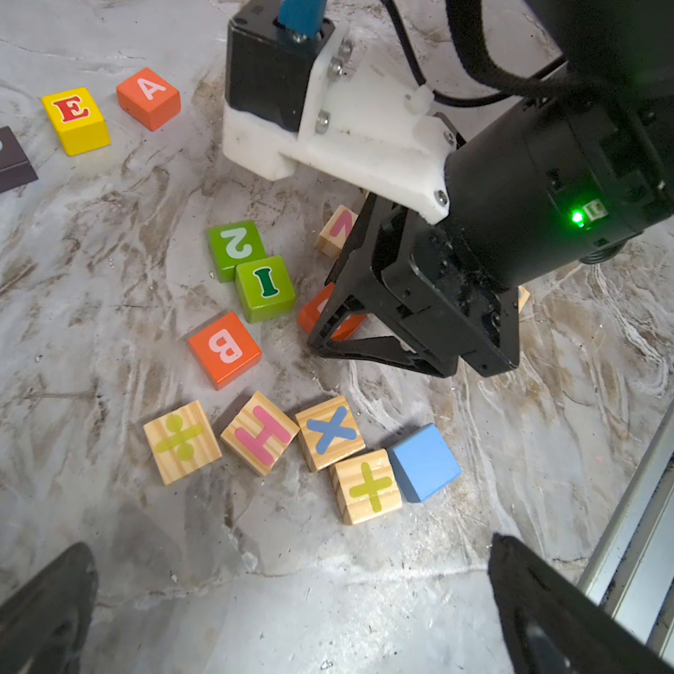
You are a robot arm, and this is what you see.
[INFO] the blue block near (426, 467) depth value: 8 inches.
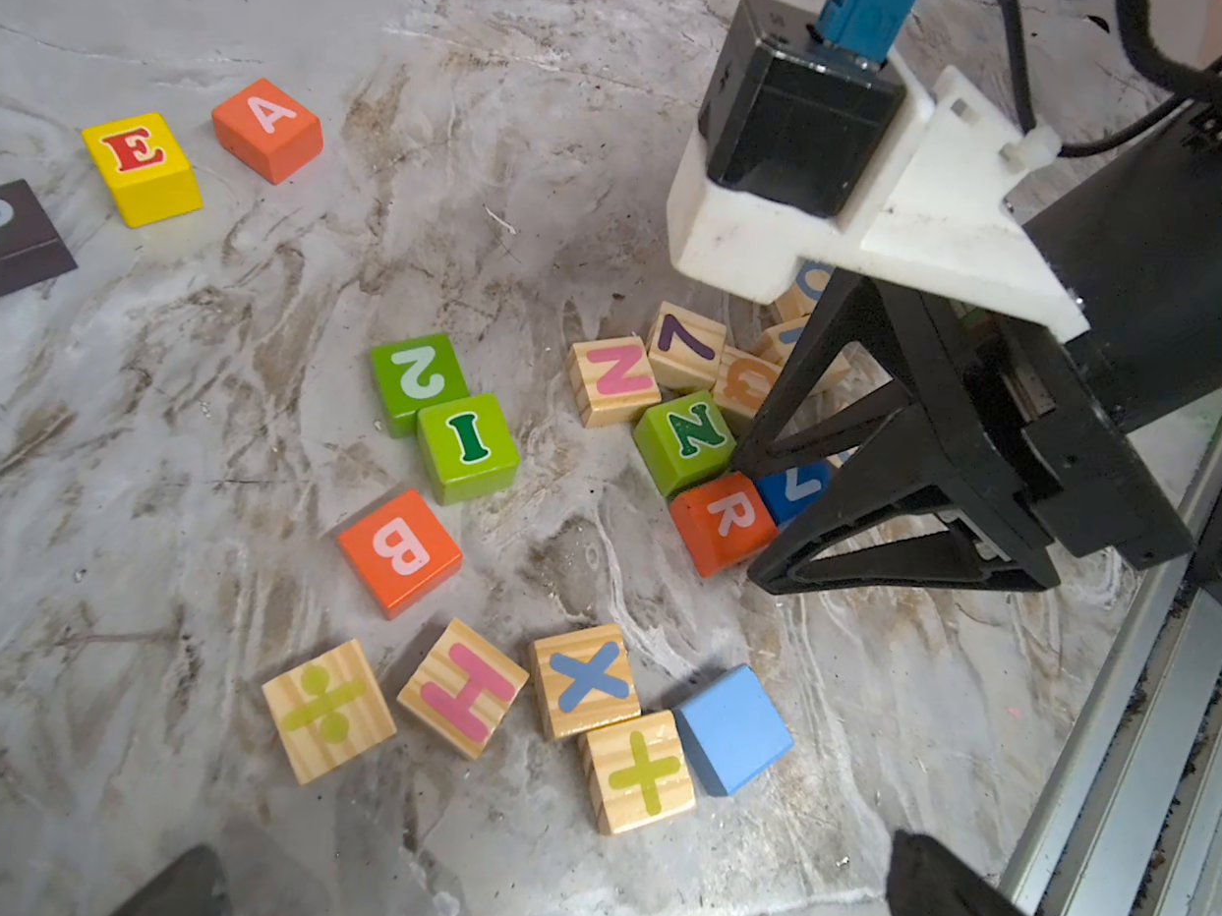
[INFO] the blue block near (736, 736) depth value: 9 inches.
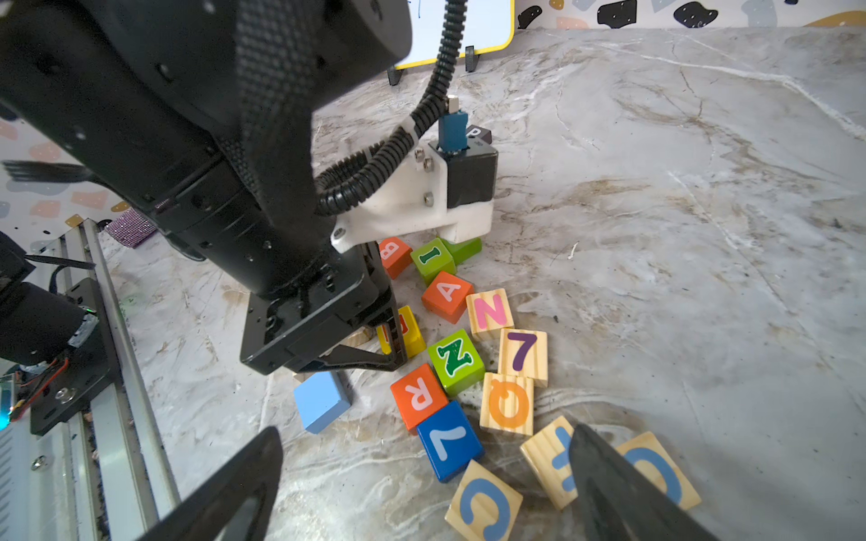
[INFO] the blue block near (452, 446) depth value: 7 inches.
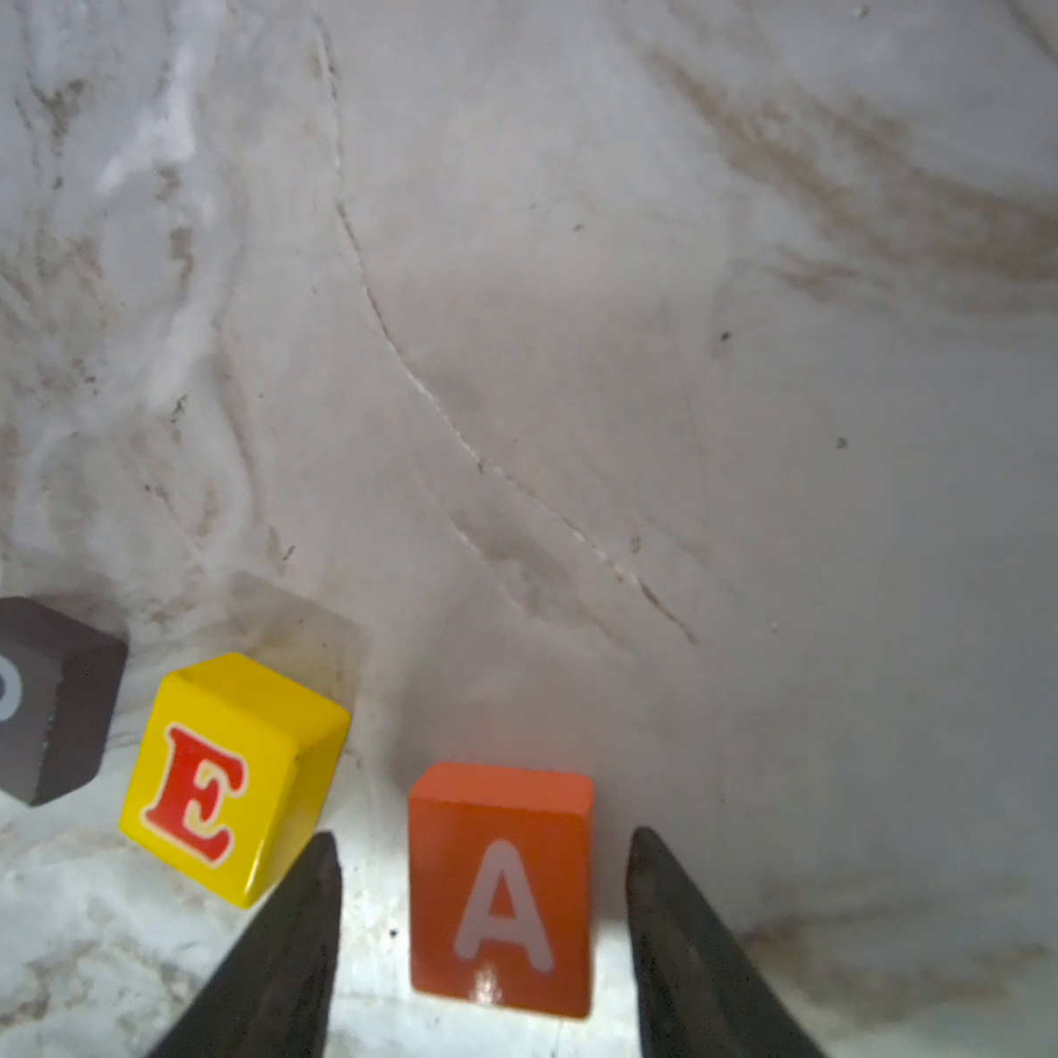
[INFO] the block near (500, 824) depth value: 4 inches.
